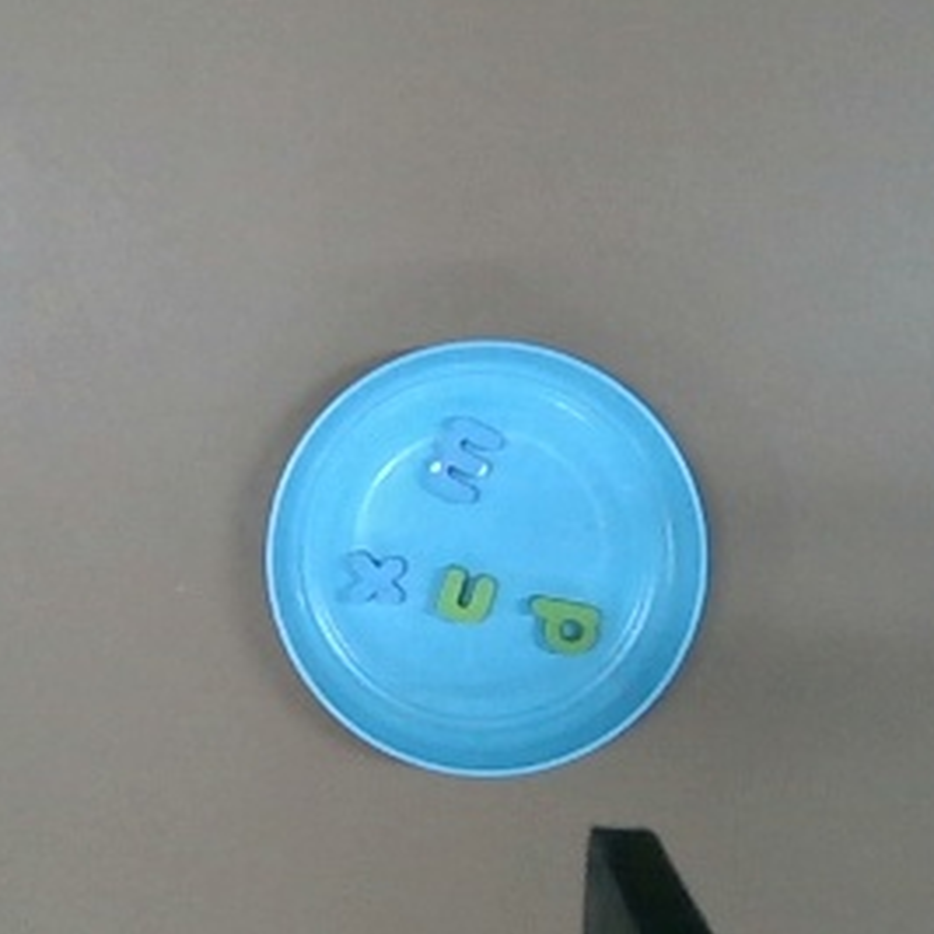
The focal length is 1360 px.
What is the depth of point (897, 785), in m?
0.638
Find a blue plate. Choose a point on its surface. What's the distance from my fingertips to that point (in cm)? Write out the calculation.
Where the fingertips would meet: at (184, 905), depth: about 16.4 cm
Blue plate: at (487, 543), depth: about 63.9 cm
Ahead = object depth - fingertip depth = 63.9 - 16.4 = 47.5 cm
Right of the fingertips: about 11.3 cm
Down from the fingertips: about 0.9 cm
Distance = sqrt(ahead^2 + right^2 + down^2) = sqrt(47.5^2 + 11.3^2 + 0.9^2) = 48.8 cm
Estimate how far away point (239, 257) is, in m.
0.648
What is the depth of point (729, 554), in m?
0.640
